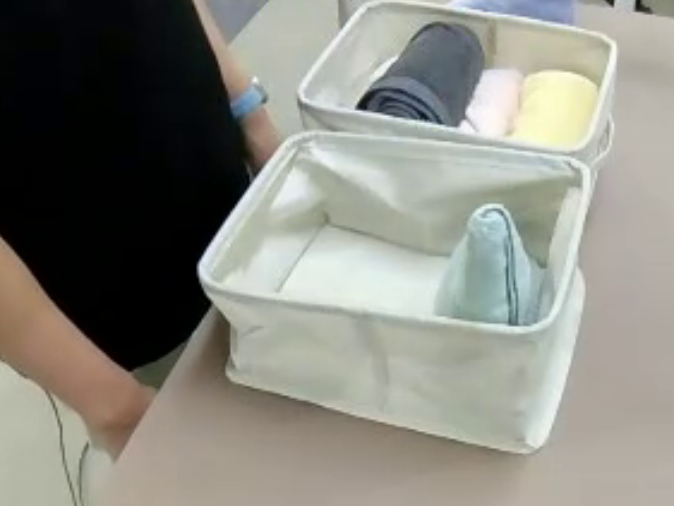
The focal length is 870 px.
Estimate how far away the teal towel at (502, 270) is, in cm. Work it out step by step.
True size ≈ 6.8 cm
Edges: (485, 322), (515, 231)
Size in pixels = sqrt((515 - 485)^2 + (322 - 231)^2) = 96 px
Distance from the camera = focal length * true size / size in pixels = 870 * 6.8 / 96 = 61.6 cm
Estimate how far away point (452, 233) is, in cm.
80.1
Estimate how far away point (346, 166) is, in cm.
78.8
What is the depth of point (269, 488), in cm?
66.8
